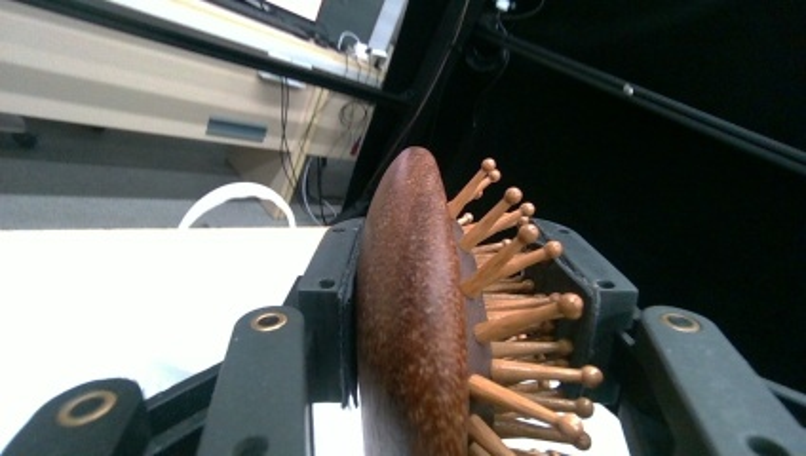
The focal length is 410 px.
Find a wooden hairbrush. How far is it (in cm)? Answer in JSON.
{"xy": [421, 361], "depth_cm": 6.5}
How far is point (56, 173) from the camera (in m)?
1.434
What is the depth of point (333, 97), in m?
1.621
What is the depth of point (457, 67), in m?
1.448
